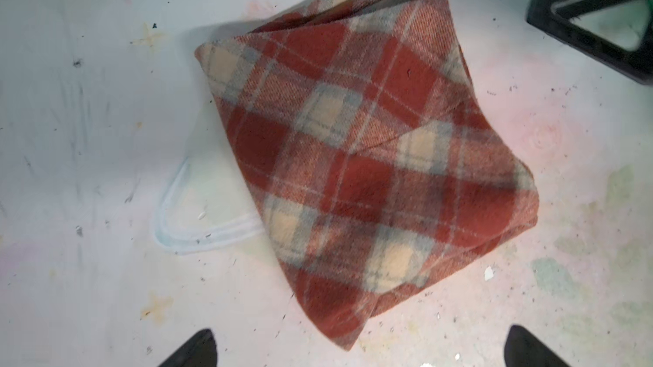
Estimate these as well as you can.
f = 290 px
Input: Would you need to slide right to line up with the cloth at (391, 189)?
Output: yes
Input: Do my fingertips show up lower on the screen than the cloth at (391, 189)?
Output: yes
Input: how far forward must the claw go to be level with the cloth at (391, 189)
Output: approximately 13.9 cm
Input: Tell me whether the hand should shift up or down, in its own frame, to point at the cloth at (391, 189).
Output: down
